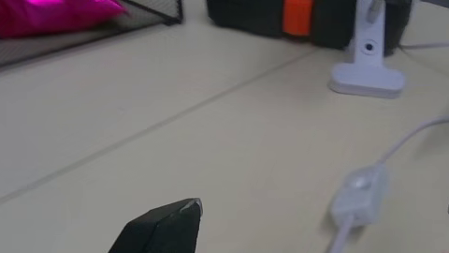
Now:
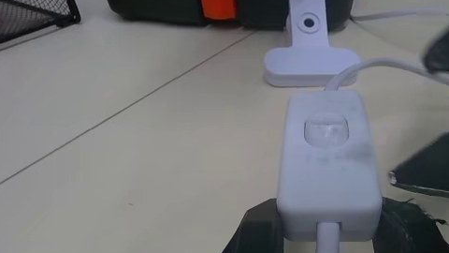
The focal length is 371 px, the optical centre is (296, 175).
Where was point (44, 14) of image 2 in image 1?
[156, 14]
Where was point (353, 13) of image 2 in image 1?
[401, 43]
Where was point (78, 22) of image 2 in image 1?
[180, 22]
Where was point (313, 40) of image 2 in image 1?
[371, 61]
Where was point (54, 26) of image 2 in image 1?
[163, 24]
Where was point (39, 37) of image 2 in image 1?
[151, 32]
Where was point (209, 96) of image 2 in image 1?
[286, 93]
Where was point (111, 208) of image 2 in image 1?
[220, 160]
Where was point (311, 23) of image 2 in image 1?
[370, 47]
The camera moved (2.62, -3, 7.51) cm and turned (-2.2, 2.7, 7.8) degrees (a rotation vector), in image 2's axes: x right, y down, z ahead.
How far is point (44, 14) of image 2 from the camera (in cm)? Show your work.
Match in image 1: (156, 14)
Lens distortion: too large to triangulate
Estimated depth ~ 35.8 cm
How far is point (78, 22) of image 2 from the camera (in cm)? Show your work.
Match in image 1: (180, 22)
Lens distortion: small
With the camera's turn undone = (180, 22) rotated by (2.2, -2.7, -7.8) degrees = (137, 21)
Parallax in x = 137 - 78 = 59 px
Pixels from centre = 137 - 296 = -159 px
Depth = (focal length * move right - pixels from centre * move ahead) / parallax = (371 * 2.62 - (-159) * 7.51) / 59 = (972.02 - (-1194.09)) / 59 = 2166.11 / 59 = 36.7 cm
